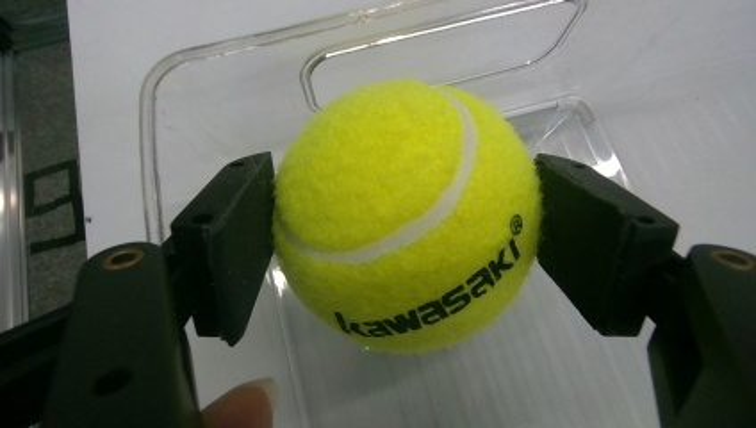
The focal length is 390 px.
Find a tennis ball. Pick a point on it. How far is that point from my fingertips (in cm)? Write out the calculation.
Where the fingertips would meet: pixel (395, 197), depth ≈ 10.8 cm
Tennis ball: pixel (407, 214), depth ≈ 6.3 cm
Forward = object depth − fingertip depth = 6.3 − 10.8 = -4.5 cm
Right of the fingertips ≈ 0.0 cm
Down from the fingertips ≈ 0.5 cm
Straight-line distance = √(forward² + right² + down²) = √((-4.5)² + 0.0² + 0.5²) = 4.5 cm
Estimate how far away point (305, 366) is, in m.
0.133
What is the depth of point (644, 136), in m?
0.161
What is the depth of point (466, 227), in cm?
6.4
